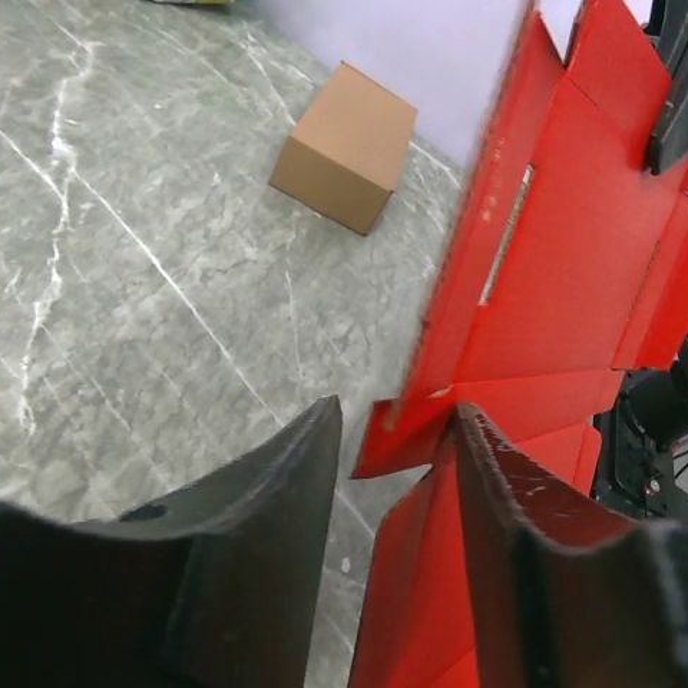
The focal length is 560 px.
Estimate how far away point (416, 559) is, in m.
0.145
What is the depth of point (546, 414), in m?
0.197
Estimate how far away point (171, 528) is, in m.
0.067
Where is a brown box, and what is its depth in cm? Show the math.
Position in the image: (341, 161)
Opposite edges: (301, 119), (399, 179)
Size in pixels = sqrt((399 - 301)**2 + (179 - 119)**2) = 115 px
True size ~ 9.2 cm
Depth = focal length * true size / size in pixels = 560 * 9.2 / 115 = 44.8 cm
